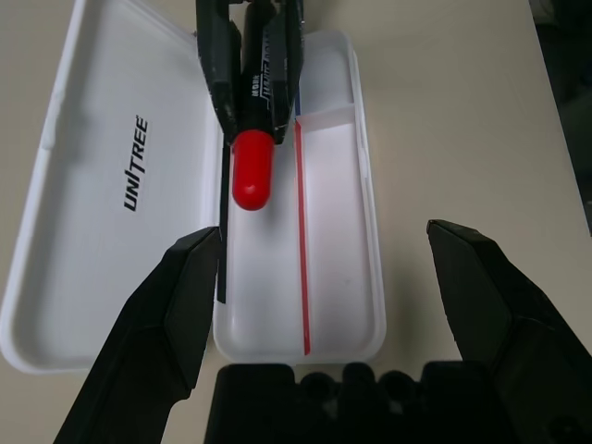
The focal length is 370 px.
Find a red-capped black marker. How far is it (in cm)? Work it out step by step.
Location: (253, 142)
Edge pixels: (237, 103), (270, 106)
Span in the image = sqrt((270 - 237)**2 + (106 - 103)**2) = 33 px
Physical span ~ 1.6 cm
Distance = focal length * physical span / span in the image = 370 * 1.6 / 33 = 17.9 cm
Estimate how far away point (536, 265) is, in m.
0.169
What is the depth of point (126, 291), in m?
0.167
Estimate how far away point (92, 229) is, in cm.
16.2
